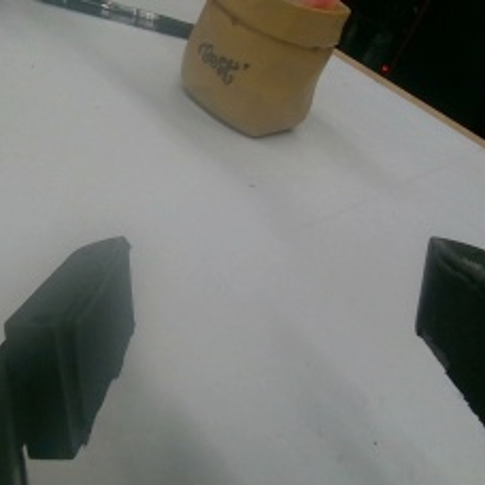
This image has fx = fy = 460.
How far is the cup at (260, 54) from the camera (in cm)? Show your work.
Actual size ≈ 7.8 cm
Edges: (194, 26), (317, 78)
Apparent size = sqrt((317 - 194)^2 + (78 - 26)^2) = 134 px
Distance = focal length * actual size / apparent size = 460 * 7.8 / 134 = 26.8 cm
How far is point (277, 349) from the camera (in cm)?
16.3
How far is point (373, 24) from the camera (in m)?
1.81
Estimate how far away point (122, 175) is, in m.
0.21
